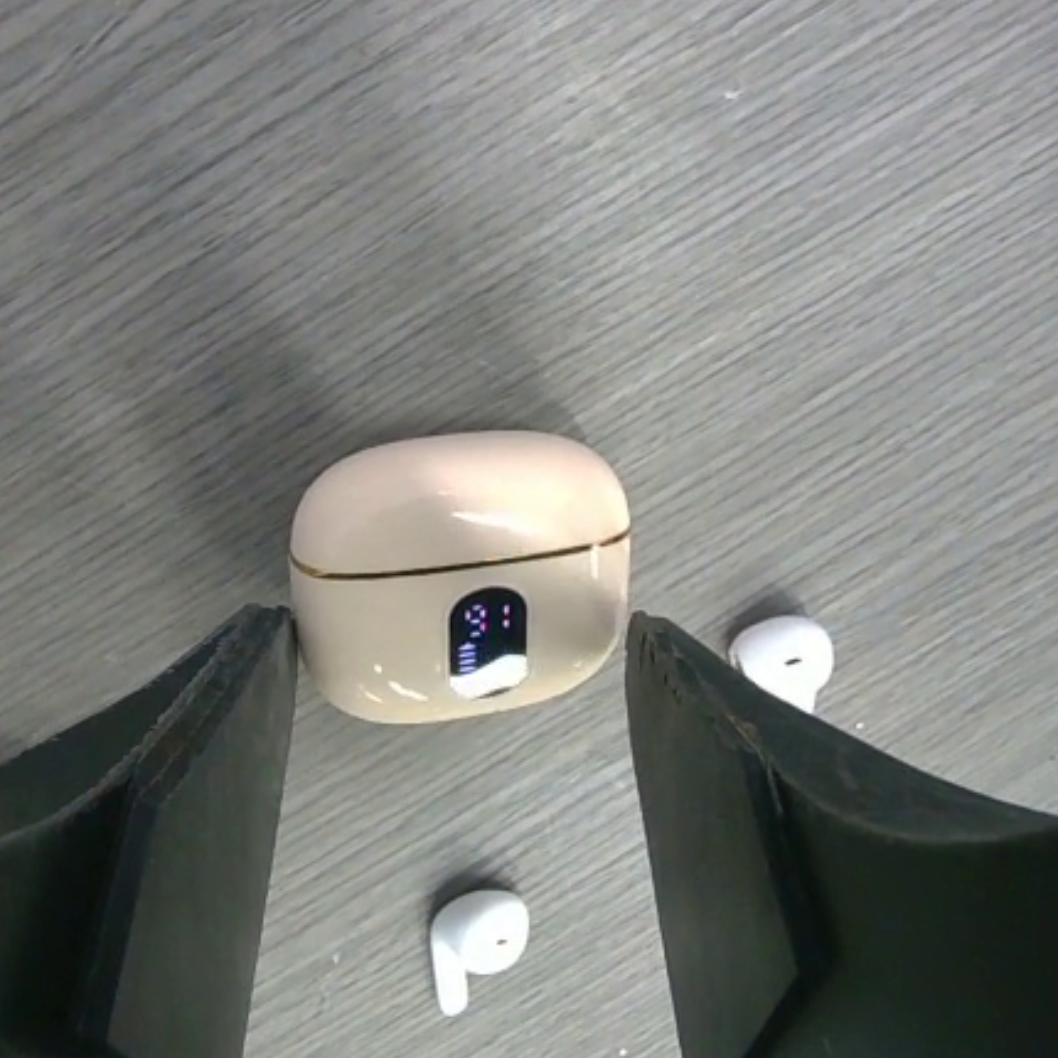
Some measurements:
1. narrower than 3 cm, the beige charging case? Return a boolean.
false
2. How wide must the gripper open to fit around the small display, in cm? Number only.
1.1
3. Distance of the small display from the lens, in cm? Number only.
14.2
